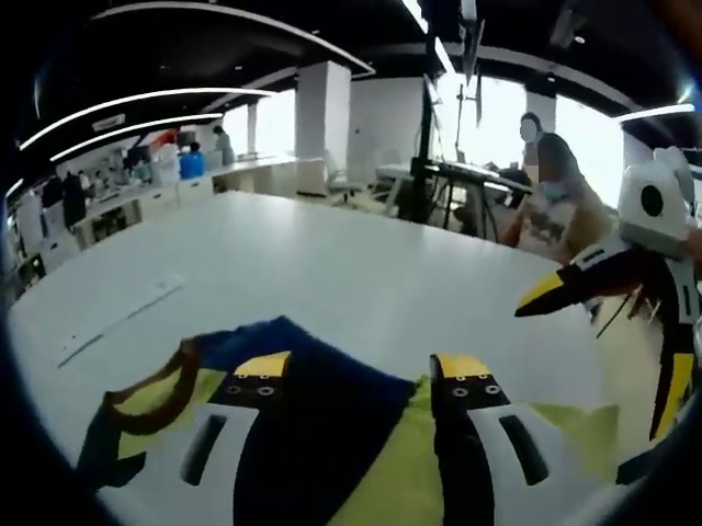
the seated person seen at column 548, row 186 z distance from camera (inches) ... 25.5
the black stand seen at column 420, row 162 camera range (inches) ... 25.7
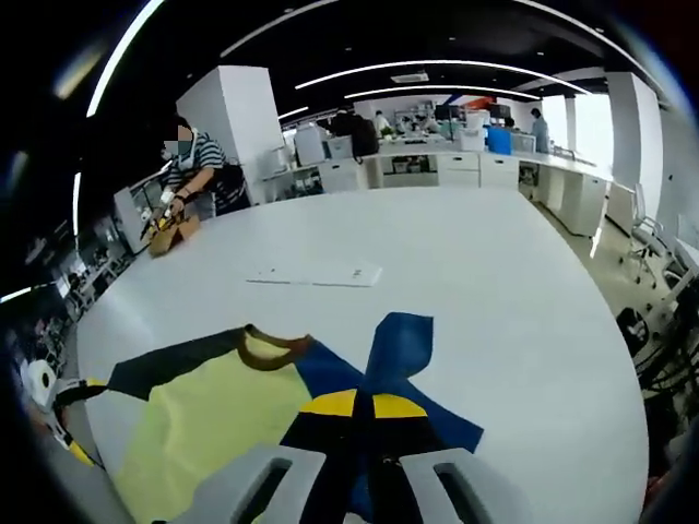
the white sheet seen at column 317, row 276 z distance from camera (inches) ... 17.5
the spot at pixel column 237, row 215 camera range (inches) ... 40.4
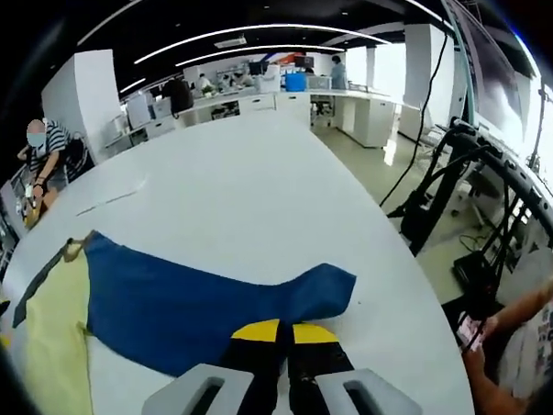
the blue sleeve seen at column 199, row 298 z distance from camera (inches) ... 5.8
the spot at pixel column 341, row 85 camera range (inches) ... 117.9
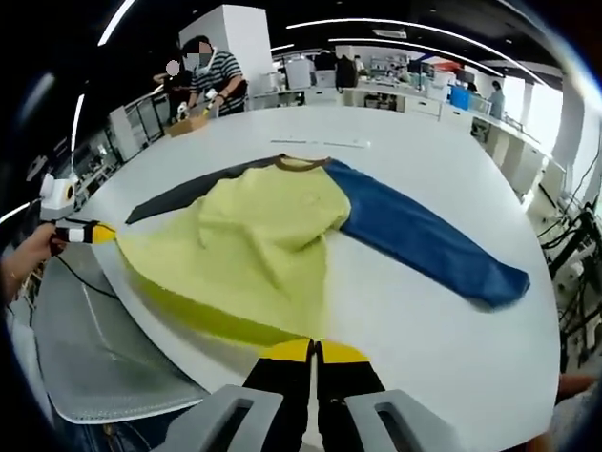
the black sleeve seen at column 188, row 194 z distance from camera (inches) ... 17.2
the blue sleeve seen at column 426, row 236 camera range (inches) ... 9.8
